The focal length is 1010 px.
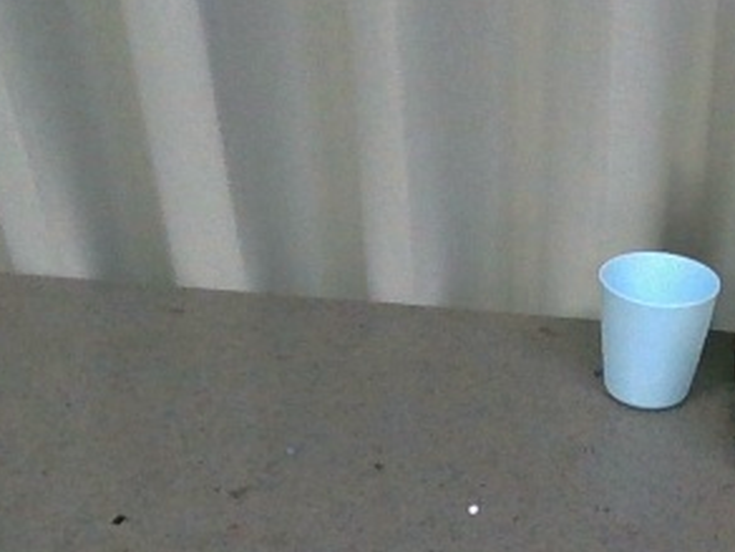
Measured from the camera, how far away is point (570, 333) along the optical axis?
0.751 meters

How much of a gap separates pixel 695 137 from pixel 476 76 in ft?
0.526

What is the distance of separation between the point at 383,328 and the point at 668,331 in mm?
231

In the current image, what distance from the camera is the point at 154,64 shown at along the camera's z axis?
74.5 centimetres

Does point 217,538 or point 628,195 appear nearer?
point 217,538

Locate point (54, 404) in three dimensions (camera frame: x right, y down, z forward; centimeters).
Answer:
(-20.2, 8.5, 68.8)

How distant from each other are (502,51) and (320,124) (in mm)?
144

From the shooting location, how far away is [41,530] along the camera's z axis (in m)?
0.562

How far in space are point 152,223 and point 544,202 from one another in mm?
308

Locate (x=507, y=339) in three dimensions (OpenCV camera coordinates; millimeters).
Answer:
(105, 47, 746)

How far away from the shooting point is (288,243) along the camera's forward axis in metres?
0.809

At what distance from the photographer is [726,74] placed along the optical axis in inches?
26.97

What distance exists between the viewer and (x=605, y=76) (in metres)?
0.675

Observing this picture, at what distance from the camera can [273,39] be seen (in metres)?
0.738

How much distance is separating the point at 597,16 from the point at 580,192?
123 millimetres

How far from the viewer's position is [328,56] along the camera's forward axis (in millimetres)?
734

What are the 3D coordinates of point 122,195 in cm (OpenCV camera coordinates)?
(-18.5, -5.9, 82.6)

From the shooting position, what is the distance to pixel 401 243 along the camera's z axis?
769 mm

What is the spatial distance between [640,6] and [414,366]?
28.3 centimetres

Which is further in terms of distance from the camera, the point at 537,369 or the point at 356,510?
the point at 537,369

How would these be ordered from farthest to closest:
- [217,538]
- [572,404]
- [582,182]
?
1. [582,182]
2. [572,404]
3. [217,538]

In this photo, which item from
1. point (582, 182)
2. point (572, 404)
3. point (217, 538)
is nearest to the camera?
point (217, 538)

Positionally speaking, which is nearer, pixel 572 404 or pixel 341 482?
pixel 341 482
